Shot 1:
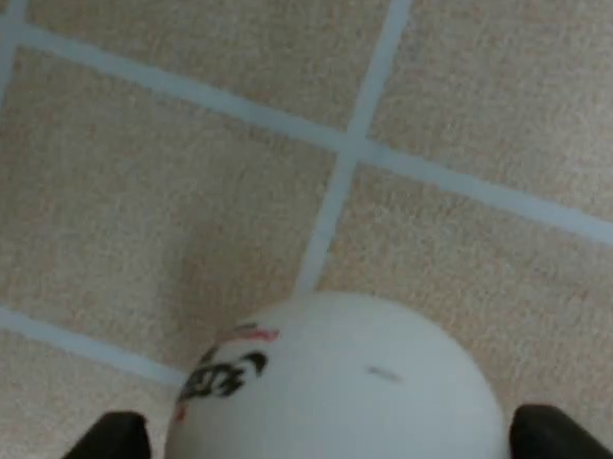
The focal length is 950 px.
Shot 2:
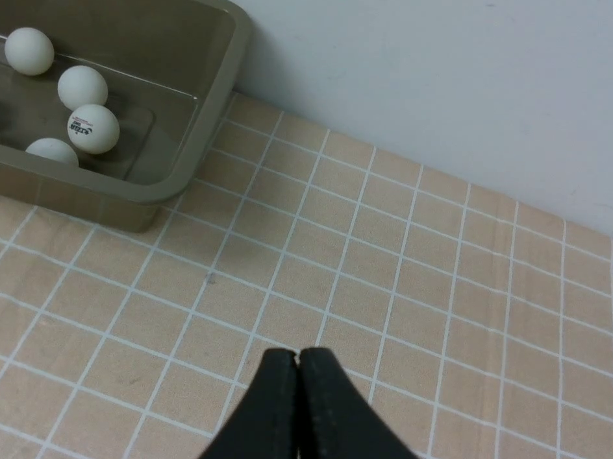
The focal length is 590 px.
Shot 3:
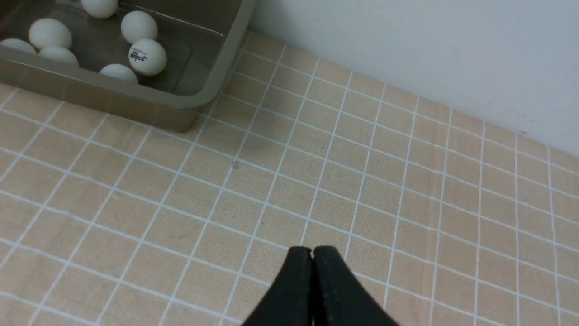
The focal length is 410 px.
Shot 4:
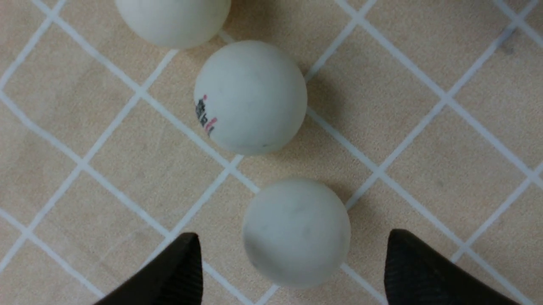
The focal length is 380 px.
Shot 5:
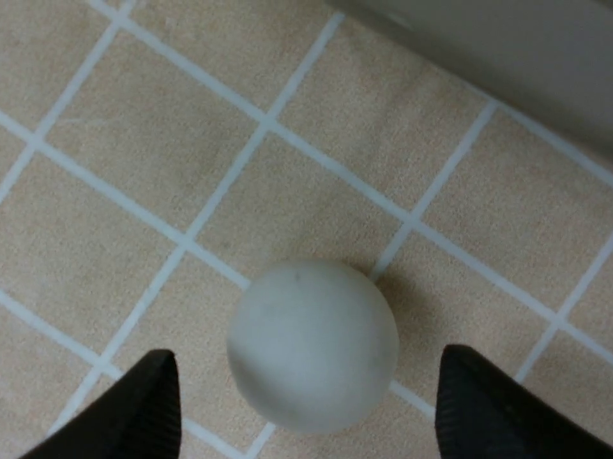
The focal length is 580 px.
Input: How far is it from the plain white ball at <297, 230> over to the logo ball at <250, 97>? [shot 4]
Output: 46 mm
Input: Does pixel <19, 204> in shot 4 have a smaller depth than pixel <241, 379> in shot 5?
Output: no
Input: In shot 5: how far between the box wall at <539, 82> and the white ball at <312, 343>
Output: 72 mm
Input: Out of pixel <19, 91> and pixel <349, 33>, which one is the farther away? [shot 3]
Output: pixel <349, 33>
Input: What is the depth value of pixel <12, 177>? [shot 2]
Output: 401 mm
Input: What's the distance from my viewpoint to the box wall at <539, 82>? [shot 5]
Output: 68 mm
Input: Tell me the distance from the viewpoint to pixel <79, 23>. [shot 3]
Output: 483 mm
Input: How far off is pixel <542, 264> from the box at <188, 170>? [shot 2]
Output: 333 mm
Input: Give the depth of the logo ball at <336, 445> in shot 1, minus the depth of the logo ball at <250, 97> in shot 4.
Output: -26 mm
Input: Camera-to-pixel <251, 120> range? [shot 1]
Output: 124 mm
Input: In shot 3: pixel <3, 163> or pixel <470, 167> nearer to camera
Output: pixel <3, 163>
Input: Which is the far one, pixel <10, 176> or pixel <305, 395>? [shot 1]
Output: pixel <10, 176>
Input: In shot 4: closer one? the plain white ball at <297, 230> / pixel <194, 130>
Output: the plain white ball at <297, 230>
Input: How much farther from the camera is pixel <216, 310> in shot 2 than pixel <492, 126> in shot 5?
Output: 275 mm
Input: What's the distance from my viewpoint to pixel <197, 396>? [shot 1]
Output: 102 mm
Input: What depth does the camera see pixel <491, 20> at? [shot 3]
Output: 448 mm
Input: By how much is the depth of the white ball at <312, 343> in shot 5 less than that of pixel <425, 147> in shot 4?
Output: 35 mm
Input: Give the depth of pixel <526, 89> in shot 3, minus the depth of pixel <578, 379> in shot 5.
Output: 348 mm
